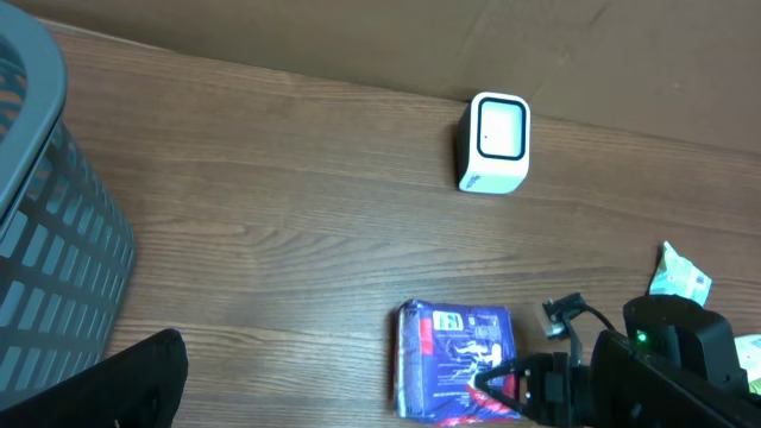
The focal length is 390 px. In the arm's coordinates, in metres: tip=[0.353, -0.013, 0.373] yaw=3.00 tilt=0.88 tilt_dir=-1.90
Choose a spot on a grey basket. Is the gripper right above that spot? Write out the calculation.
Grey basket: at (67, 237)
Where the gripper would land: (306, 372)
Gap right in the image ≈ -0.192 m
Gap up in the image ≈ 0.089 m
Image right, in the arm's axes = (cos(yaw), sin(yaw)) = (cos(3.00), sin(3.00)) = (-0.990, 0.141)
Image up, in the arm's axes = (-sin(yaw), cos(yaw)) = (-0.141, -0.990)
Move = gap right × image right + gap up × image up = -0.192 × (-0.990, 0.141) + 0.089 × (-0.141, -0.990) = (0.178, -0.115) m
Goal = tip + move = (0.353, -0.013) + (0.178, -0.115) = (0.531, -0.128) m
Distance to move = √(0.178² + (-0.115)²) = 0.212 m
Lined up (within 0.02 m)? 0.212 ≥ 0.02, so no
